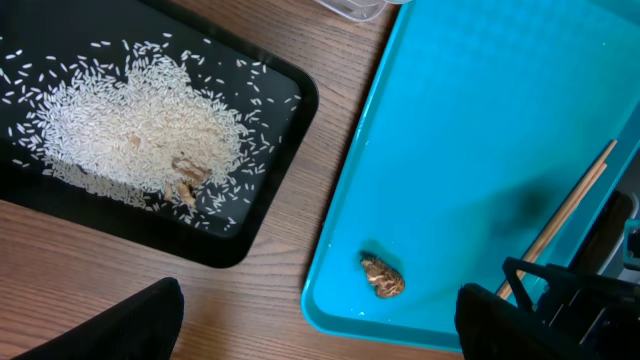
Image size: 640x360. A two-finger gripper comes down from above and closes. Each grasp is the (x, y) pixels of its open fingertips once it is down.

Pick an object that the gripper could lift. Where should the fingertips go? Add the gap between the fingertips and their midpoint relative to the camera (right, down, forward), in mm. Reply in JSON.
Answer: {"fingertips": [[358, 280], [401, 257]], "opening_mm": 53, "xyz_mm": [64, 96, 351]}

